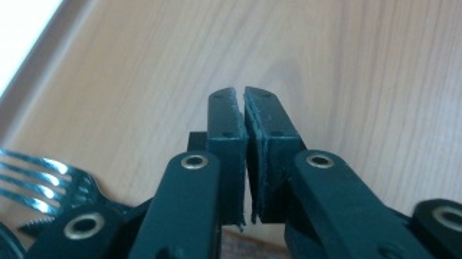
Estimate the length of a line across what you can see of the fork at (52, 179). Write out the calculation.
Physical size ≈ 2.4 cm
Edge pixels: (41, 212), (59, 162)
Apparent size = sqrt((59 - 41)^2 + (212 - 162)^2) = 53 px
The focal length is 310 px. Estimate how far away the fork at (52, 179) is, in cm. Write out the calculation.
Distance = focal length * physical size / apparent size = 310 * 2.4 / 53 = 14.0 cm
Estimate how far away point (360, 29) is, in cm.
13.7
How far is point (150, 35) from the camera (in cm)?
16.9
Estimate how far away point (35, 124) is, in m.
0.165
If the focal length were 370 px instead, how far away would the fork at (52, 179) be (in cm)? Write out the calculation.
Distance = focal length * physical size / apparent size = 370 * 2.4 / 53 = 16.8 cm
